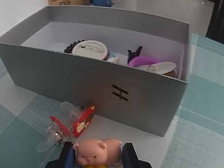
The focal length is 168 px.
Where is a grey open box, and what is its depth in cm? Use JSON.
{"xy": [84, 89], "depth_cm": 13.2}
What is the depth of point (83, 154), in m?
0.109
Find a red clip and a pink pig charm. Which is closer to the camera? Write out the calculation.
Red clip: pixel (83, 123), depth ≈ 13.8 cm
Pink pig charm: pixel (98, 155), depth ≈ 10.9 cm
Comparison: 10.9 < 13.8
Closer to the camera: pink pig charm
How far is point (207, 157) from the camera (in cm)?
11.6
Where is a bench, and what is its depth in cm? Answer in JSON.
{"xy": [217, 105], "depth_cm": 14.7}
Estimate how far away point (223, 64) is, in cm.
18.7
